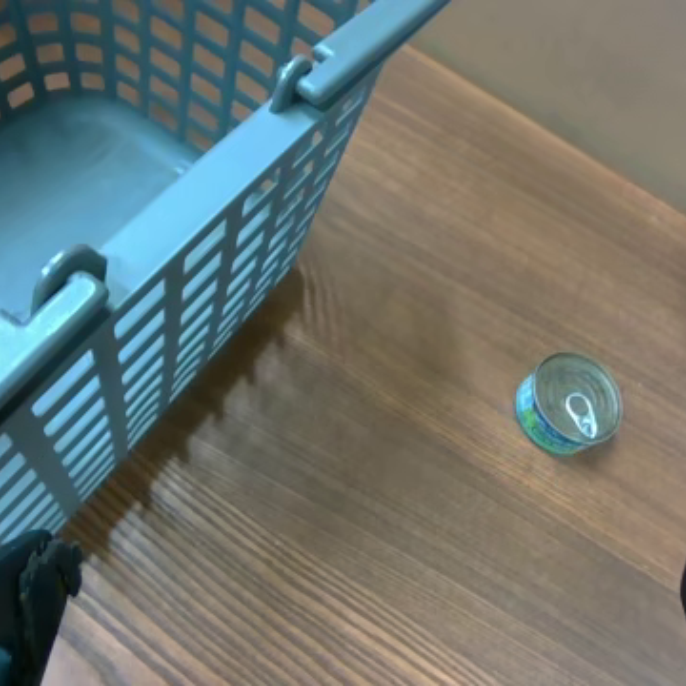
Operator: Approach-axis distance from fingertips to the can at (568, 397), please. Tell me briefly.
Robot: It's 33.5 centimetres.
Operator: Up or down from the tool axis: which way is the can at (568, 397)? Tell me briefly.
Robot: It's down in the gripper's frame.
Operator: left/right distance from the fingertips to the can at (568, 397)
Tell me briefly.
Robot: Approximately 14.7 centimetres to the right.
